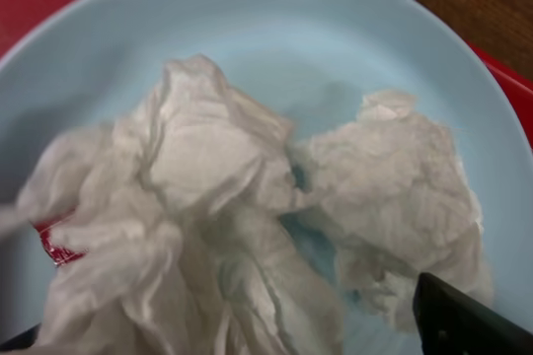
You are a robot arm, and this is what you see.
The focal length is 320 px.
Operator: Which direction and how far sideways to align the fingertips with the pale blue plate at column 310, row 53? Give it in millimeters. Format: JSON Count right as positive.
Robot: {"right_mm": 11}
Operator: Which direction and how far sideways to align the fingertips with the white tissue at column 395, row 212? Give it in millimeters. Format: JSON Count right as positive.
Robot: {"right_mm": 35}
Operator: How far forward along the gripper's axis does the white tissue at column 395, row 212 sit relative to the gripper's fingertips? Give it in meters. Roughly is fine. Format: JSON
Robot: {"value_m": 0.01}
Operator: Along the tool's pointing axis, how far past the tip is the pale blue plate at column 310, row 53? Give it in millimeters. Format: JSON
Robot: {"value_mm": 51}
